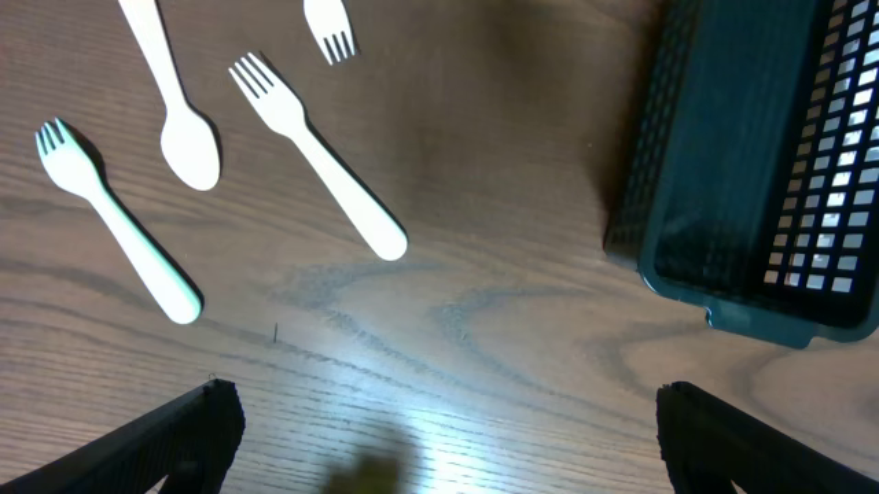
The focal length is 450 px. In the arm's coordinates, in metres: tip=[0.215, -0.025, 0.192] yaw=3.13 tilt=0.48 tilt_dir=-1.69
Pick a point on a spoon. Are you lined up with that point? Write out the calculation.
Spoon: pixel (190, 151)
Going straight down, the gripper lands at: (424, 303)
Error right in the image ≈ -0.154 m
Error up in the image ≈ 0.097 m
Image right, in the arm's axes = (cos(yaw), sin(yaw)) = (cos(3.13), sin(3.13)) = (-1.000, 0.012)
Image up, in the arm's axes = (-sin(yaw), cos(yaw)) = (-0.012, -1.000)
Move = error right · image right + error up · image up = -0.154 · (-1.000, 0.012) + 0.097 · (-0.012, -1.000) = (0.153, -0.099) m
Target = tip + move = (0.215, -0.025) + (0.153, -0.099) = (0.368, -0.124) m
Length of the move = √(0.153² + (-0.099)²) = 0.182 m
Lined up (within 0.02 m)? 0.182 ≥ 0.02, so no
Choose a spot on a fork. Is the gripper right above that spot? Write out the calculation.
Fork: pixel (276, 103)
Going straight down, the gripper lands at: (424, 303)
Error right in the image ≈ -0.099 m
Error up in the image ≈ 0.130 m
Image right, in the arm's axes = (cos(yaw), sin(yaw)) = (cos(3.13), sin(3.13)) = (-1.000, 0.012)
Image up, in the arm's axes = (-sin(yaw), cos(yaw)) = (-0.012, -1.000)
Move = error right · image right + error up · image up = -0.099 · (-1.000, 0.012) + 0.130 · (-0.012, -1.000) = (0.097, -0.131) m
Target = tip + move = (0.215, -0.025) + (0.097, -0.131) = (0.312, -0.156) m
Length of the move = √(0.097² + (-0.131)²) = 0.163 m
Lined up (within 0.02 m)? 0.163 ≥ 0.02, so no
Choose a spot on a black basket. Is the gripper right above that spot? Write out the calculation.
Black basket: pixel (743, 228)
Going straight down, the gripper lands at: (424, 303)
Error right in the image ≈ 0.217 m
Error up in the image ≈ 0.053 m
Image right, in the arm's axes = (cos(yaw), sin(yaw)) = (cos(3.13), sin(3.13)) = (-1.000, 0.012)
Image up, in the arm's axes = (-sin(yaw), cos(yaw)) = (-0.012, -1.000)
Move = error right · image right + error up · image up = 0.217 · (-1.000, 0.012) + 0.053 · (-0.012, -1.000) = (-0.218, -0.050) m
Target = tip + move = (0.215, -0.025) + (-0.218, -0.050) = (-0.003, -0.075) m
Length of the move = √((-0.218)² + (-0.050)²) = 0.224 m
Lined up (within 0.02 m)? 0.224 ≥ 0.02, so no
